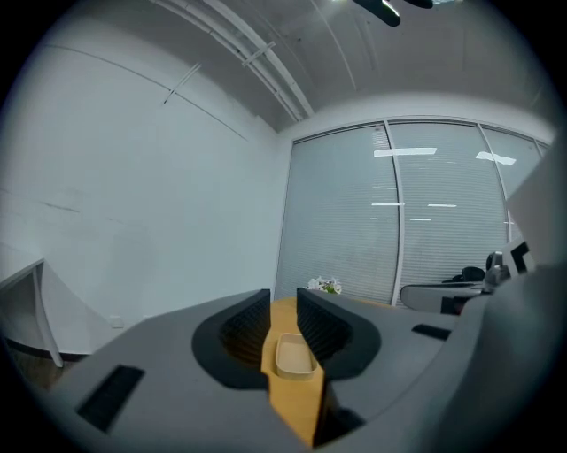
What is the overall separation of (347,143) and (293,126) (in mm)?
778

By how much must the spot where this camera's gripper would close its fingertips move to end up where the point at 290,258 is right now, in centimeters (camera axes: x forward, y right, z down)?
(113.0, 4.3, 26.0)

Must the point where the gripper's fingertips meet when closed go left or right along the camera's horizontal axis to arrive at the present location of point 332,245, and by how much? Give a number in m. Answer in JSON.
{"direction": "right", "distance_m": 0.386}

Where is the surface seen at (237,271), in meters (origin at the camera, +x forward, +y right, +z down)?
(1.175, -0.438, 0.426)

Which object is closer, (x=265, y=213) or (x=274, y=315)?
(x=274, y=315)

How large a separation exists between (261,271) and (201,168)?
1099mm

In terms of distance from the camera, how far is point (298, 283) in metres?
1.152

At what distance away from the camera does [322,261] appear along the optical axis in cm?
107.7

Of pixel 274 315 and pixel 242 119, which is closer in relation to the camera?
pixel 274 315

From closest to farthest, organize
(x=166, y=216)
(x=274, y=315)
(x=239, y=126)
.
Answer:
(x=274, y=315), (x=166, y=216), (x=239, y=126)

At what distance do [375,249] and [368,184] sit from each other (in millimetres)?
529

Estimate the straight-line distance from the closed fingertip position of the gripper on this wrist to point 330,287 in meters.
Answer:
0.624

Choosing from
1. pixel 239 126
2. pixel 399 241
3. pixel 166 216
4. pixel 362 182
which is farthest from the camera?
pixel 239 126

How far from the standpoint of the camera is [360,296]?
2.829 feet

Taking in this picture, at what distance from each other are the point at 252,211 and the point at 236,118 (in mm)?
979

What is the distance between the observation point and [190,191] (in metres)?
0.839

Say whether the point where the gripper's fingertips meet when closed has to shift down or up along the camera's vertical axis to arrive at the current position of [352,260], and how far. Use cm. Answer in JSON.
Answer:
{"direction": "down", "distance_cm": 21.7}

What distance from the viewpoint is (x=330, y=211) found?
1114 millimetres

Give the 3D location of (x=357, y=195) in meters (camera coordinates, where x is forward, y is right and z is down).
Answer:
(1.008, 0.600, -0.254)

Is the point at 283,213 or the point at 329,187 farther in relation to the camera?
the point at 283,213

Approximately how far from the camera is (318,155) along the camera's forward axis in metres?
1.257

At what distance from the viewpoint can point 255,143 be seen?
130.4 centimetres

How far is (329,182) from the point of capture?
1156 mm

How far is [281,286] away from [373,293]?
0.810 m

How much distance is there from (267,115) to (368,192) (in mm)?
1544

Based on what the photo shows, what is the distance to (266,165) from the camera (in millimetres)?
1446

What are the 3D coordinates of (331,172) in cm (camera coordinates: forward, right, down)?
(115.8, 43.8, -50.3)
